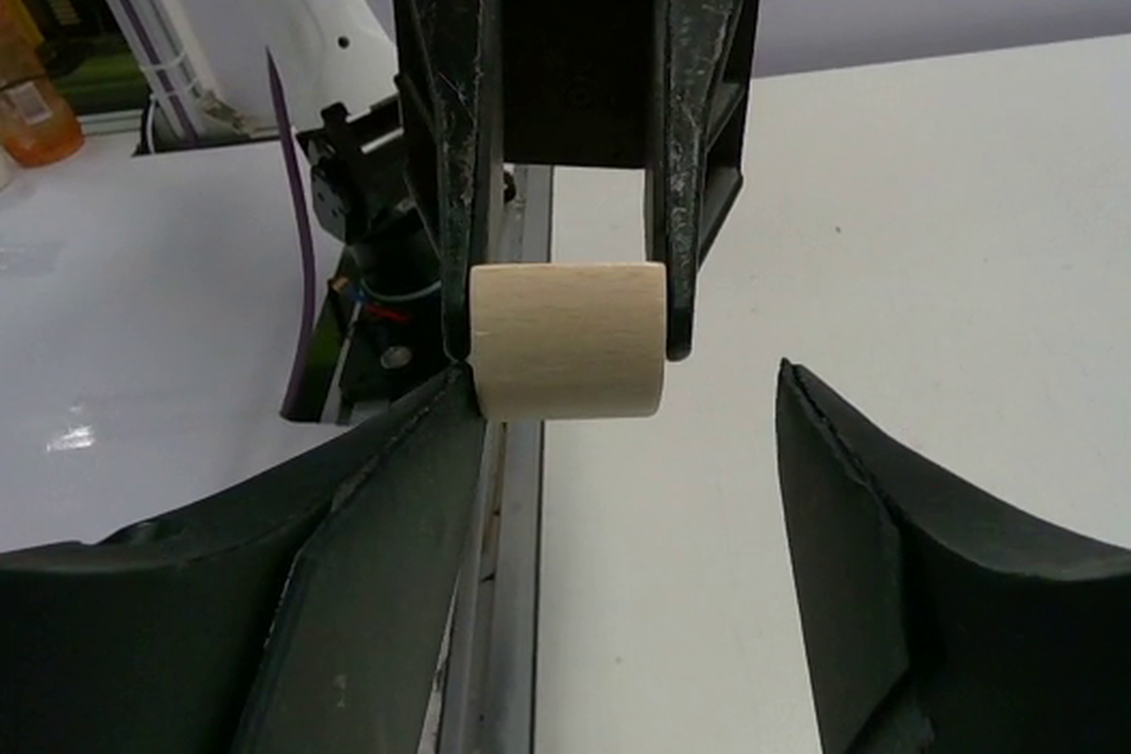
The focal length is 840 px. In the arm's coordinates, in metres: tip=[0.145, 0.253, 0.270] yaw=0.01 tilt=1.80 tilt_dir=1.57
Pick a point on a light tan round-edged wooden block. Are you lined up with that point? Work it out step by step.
Light tan round-edged wooden block: pixel (566, 333)
Going straight down, the gripper lands at: (629, 384)
Offset right in the image: about -0.007 m
Offset up in the image: about -0.011 m, ignoring height (the point only appears above the landing spot because of the viewpoint)
Image right, in the arm's axes = (cos(yaw), sin(yaw)) = (cos(0.01), sin(0.01)) = (1.000, 0.010)
Image up, in the arm's axes = (-sin(yaw), cos(yaw)) = (-0.010, 1.000)
Move = offset right * image right + offset up * image up = -0.007 * (1.000, 0.010) + (-0.011) * (-0.010, 1.000) = (-0.007, -0.011) m
Target = tip + move = (0.145, 0.253) + (-0.007, -0.011) = (0.138, 0.242) m
Length of the move = sqrt((-0.007)^2 + (-0.011)^2) = 0.013 m
Lined up (within 0.02 m)? 0.013 < 0.02, so yes
